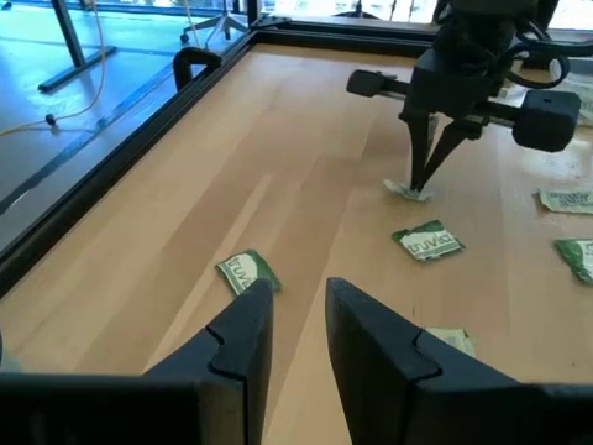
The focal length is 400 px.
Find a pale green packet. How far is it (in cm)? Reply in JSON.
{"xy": [243, 267], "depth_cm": 33.4}
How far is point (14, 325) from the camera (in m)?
0.302
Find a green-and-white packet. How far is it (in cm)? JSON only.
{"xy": [571, 202], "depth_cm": 37.7}
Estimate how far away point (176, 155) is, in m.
0.469
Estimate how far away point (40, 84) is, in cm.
261.5
